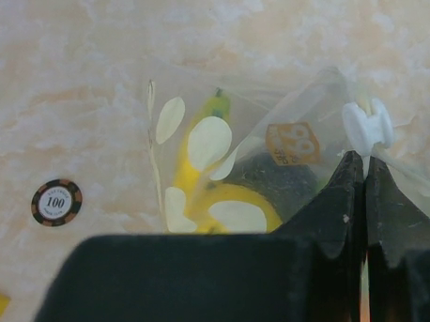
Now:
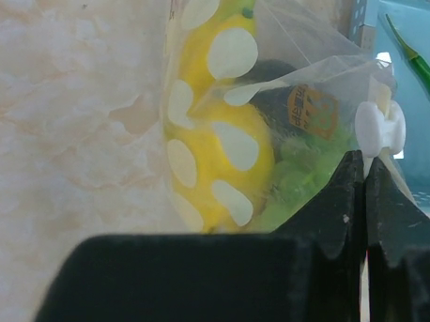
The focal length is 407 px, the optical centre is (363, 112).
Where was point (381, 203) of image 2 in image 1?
on the gripper
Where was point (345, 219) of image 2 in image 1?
on the gripper
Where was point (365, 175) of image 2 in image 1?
on the gripper
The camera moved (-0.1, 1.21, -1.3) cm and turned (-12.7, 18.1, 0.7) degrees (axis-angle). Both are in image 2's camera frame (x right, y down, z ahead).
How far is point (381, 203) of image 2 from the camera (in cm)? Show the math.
Match in image 1: it moves with the camera, so can't triangulate
Depth ≈ 9.6 cm
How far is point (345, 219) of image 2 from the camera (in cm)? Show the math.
Match in image 1: it moves with the camera, so can't triangulate
Depth ≈ 8.7 cm
